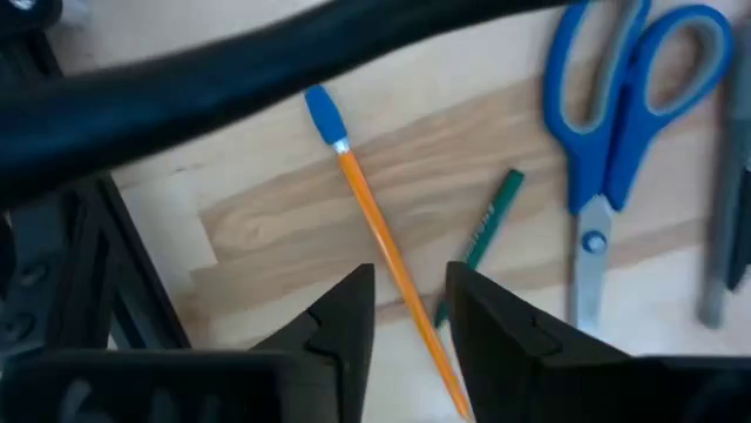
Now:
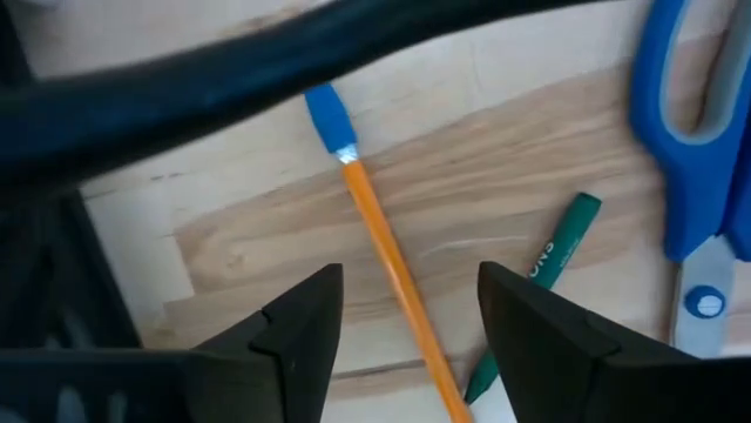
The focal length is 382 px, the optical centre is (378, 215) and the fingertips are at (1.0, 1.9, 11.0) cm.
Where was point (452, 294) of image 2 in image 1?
[421, 247]
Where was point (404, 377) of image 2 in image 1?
[387, 314]
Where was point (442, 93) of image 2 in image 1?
[409, 96]
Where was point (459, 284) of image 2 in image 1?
[427, 240]
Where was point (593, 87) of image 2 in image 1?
[518, 93]
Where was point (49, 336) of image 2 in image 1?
[111, 314]
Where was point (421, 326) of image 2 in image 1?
[401, 272]
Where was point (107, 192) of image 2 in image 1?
[135, 183]
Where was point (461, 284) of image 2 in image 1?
[428, 240]
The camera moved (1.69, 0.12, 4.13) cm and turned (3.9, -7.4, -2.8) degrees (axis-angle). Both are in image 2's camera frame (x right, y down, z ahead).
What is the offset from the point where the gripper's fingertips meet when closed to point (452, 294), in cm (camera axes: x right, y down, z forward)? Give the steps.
Same point in image 1: (421, 247)
Lens distortion: small
Without the rotation = (421, 247) rotated by (-3.9, 7.4, 2.8) degrees = (470, 278)
Shift in x = 470 − 452 = 18 px
Pixels from centre = 470 − 378 = 92 px
Depth = (focal length × move right − pixels from centre × move ahead) / shift = (382 × 1.69 − 92 × 4.13) / 18 = (645.58 − 379.96) / 18 = 265.62 / 18 = 14.8 cm
Right of the camera = (x − centre x) × depth / focal length = (452 − 378) × 14.8 / 382 = 2.9 cm
Down from the camera = (y − centre y) × depth / focal length = (294 − 215) × 14.8 / 382 = 3.1 cm
Offset = (right, down, depth) − fingertips = (2.9, 3.1, 14.8) − (1.0, 1.9, 11.0) = (1.9, 1.2, 3.8) cm
Between the fingers? no
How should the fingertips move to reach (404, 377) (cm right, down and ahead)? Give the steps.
Same point in image 1: (387, 314)
Lens distortion: small
Without the rotation = (387, 314) rotated by (-3.9, 7.4, 2.8) degrees = (432, 345)
Shift in y = 345 − 377 = -32 px
Pixels from centre = 345 − 215 = 130 px
Depth = (focal length × move down − pixels from centre × move ahead) / shift = (382 × 0.12 − 130 × 4.13) / (-32) = (45.84 − 536.9) / (-32) = -491.06 / (-32) = 15.3 cm
Right of the camera = (x − centre x) × depth / focal length = (404 − 378) × 15.3 / 382 = 1.0 cm
Down from the camera = (y − centre y) × depth / focal length = (377 − 215) × 15.3 / 382 = 6.5 cm
Offset = (right, down, depth) − fingertips = (1.0, 6.5, 15.3) − (1.0, 1.9, 11.0) = (0.0, 4.6, 4.3) cm
Between the fingers? no
